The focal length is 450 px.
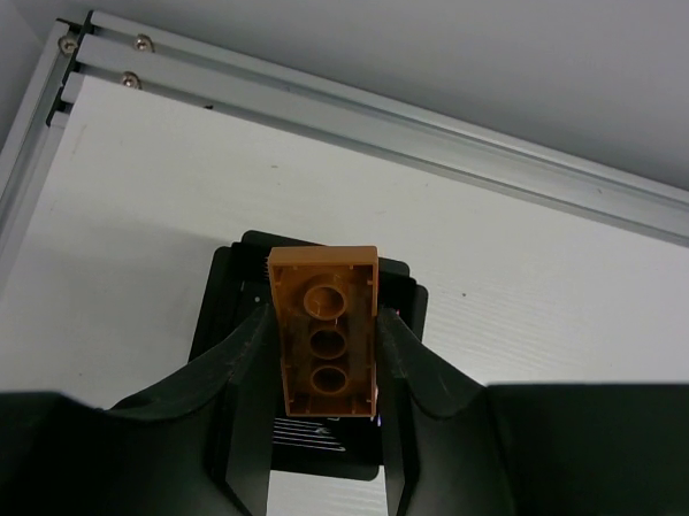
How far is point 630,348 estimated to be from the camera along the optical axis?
315 mm

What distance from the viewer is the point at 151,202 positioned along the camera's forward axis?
27.4cm

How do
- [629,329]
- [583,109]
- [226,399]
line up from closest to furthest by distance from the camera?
[226,399]
[583,109]
[629,329]

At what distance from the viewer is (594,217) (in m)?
0.332

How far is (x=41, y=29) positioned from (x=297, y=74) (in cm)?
17.6

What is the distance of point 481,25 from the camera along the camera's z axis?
0.243 m

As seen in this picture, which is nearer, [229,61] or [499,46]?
[499,46]

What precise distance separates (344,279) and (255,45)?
231 millimetres

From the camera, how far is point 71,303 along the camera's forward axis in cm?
25.5

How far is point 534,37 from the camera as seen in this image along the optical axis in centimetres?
24.3

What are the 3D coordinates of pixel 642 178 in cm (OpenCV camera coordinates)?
(22.8, -6.1, 34.0)

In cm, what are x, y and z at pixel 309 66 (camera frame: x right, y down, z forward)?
(-2.4, -13.2, 30.9)

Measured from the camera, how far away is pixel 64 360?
25.0 cm

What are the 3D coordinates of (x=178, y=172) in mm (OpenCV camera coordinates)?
(-104, -53, 282)

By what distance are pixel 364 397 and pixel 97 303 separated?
0.186 m

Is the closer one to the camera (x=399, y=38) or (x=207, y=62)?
(x=399, y=38)

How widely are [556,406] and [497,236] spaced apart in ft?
0.970

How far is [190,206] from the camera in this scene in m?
0.280

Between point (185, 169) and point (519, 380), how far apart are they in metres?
0.256

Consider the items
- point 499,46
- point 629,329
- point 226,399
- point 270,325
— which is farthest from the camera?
point 629,329

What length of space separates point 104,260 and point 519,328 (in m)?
0.266

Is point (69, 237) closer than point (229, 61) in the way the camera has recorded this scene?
Yes

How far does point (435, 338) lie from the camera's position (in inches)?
11.46
